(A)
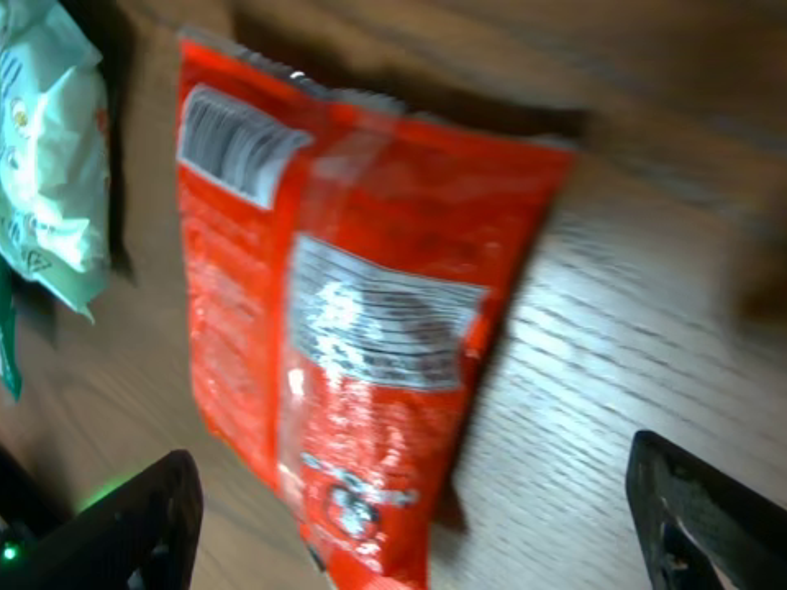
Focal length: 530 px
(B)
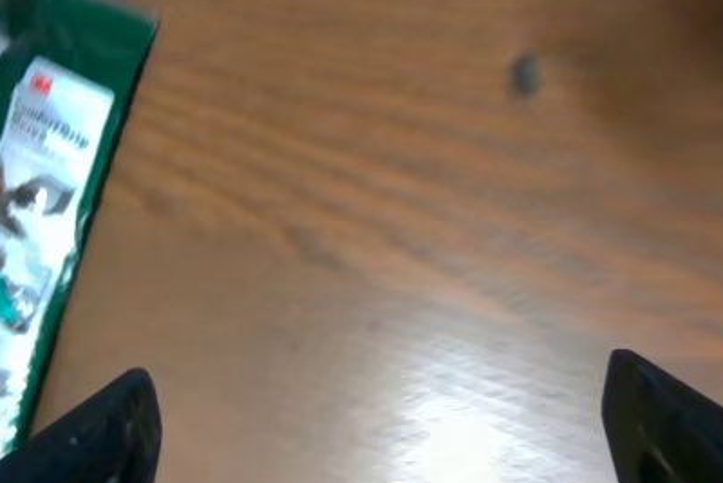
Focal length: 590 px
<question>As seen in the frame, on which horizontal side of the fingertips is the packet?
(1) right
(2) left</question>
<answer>2</answer>
